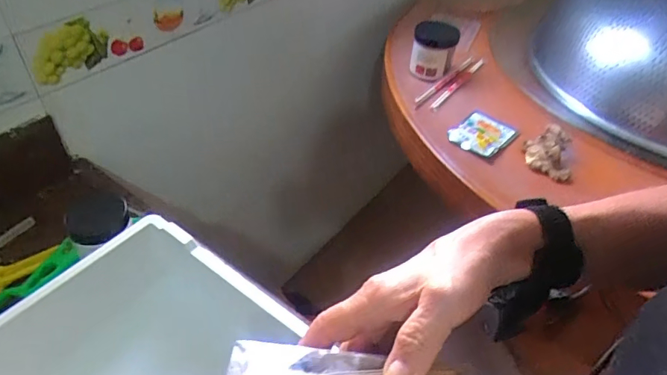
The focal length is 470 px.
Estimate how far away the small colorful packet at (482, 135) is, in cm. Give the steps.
Edge pixels: (447, 135), (517, 131)
Physical size: about 12.1 cm
Size in pixels = sqrt((517 - 447)^2 + (135 - 131)^2) = 70 px
Distance = focal length * physical size / size in pixels = 470 * 12.1 / 70 = 81.2 cm
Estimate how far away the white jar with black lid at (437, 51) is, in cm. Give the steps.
Edge pixels: (432, 20), (432, 82)
Physical size: about 12.2 cm
Size in pixels = 82 - 20 = 62 px
Distance = focal length * physical size / size in pixels = 470 * 12.2 / 62 = 92.5 cm
